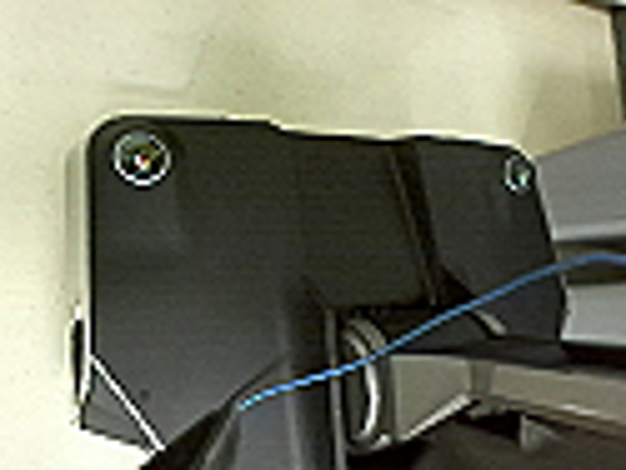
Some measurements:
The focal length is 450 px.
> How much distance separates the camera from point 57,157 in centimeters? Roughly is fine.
The scene depth at point 57,157 is 69 centimetres.
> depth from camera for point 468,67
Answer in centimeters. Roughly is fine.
The depth of point 468,67 is 110 centimetres.
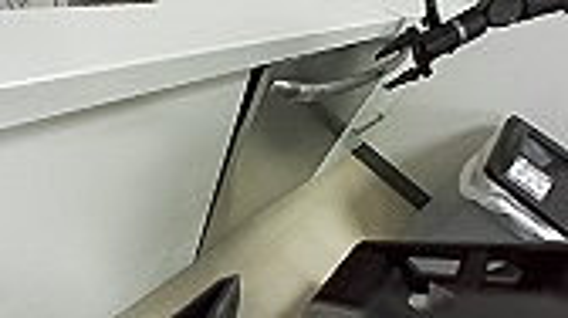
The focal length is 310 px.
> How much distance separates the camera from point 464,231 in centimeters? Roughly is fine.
The scene depth at point 464,231 is 90 centimetres.
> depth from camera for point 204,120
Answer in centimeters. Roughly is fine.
The depth of point 204,120 is 48 centimetres.
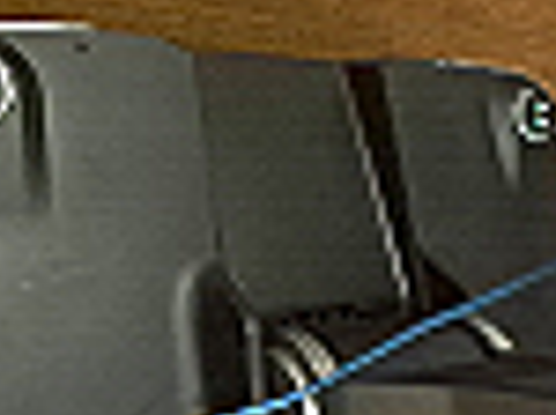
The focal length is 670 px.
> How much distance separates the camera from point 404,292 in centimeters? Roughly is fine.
The scene depth at point 404,292 is 61 centimetres.
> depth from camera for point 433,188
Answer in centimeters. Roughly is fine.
The depth of point 433,188 is 63 centimetres.
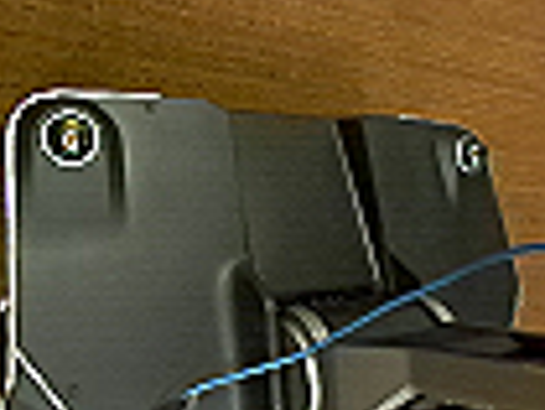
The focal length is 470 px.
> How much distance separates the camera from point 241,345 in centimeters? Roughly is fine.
The scene depth at point 241,345 is 46 centimetres.
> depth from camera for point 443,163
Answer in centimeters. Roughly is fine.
The depth of point 443,163 is 68 centimetres.
